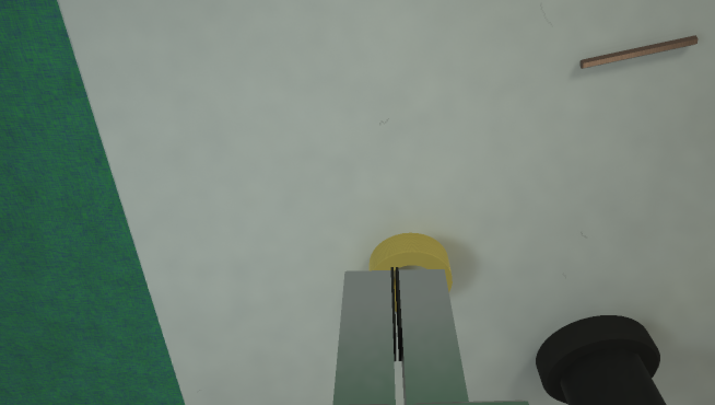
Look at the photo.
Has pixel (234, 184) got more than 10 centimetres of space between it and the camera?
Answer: yes
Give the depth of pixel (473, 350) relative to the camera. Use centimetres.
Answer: 36.1 centimetres
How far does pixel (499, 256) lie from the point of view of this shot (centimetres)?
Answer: 30.7 centimetres
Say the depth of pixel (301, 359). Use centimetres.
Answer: 37.0 centimetres
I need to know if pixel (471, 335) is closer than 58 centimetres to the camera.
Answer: yes
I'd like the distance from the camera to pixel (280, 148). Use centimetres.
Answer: 26.6 centimetres
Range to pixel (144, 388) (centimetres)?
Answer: 140.0 centimetres
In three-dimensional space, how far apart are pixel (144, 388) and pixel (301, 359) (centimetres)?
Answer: 125.0 centimetres
